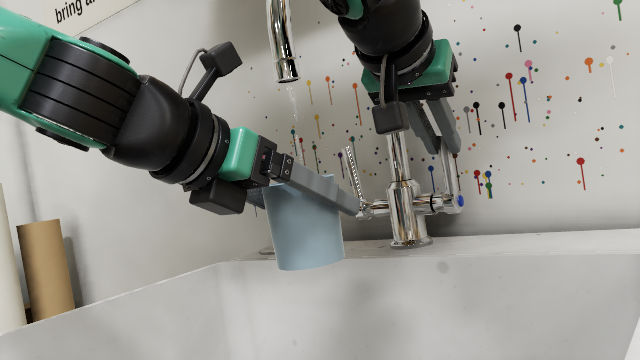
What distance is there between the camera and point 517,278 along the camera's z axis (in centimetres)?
51.8

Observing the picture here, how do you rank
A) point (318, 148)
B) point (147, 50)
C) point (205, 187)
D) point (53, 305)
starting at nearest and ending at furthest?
point (205, 187) < point (318, 148) < point (147, 50) < point (53, 305)

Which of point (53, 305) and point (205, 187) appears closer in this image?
point (205, 187)

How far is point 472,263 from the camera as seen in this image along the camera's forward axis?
1.789 ft

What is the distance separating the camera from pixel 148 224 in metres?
1.092

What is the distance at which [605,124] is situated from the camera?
563mm

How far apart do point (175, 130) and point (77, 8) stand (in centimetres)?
95.2

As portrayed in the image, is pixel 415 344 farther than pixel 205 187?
Yes

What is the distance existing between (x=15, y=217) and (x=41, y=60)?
1.187m

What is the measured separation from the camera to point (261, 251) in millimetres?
777

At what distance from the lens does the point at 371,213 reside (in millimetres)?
679

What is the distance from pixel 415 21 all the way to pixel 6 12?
29.4 centimetres

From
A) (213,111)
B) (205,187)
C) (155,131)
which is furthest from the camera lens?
(213,111)

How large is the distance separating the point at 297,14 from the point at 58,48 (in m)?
0.505

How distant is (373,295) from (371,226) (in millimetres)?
154

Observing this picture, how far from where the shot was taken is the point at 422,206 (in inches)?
24.80

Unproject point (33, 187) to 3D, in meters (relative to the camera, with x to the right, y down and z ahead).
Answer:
(-0.760, 0.020, 1.387)

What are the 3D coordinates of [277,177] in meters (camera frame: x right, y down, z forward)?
(-0.034, -0.002, 0.423)

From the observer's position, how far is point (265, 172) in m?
0.418

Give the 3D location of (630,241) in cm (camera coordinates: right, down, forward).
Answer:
(29.5, 5.8, 49.7)

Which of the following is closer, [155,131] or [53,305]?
[155,131]

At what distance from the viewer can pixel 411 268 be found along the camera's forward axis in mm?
590

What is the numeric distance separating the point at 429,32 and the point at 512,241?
0.267m
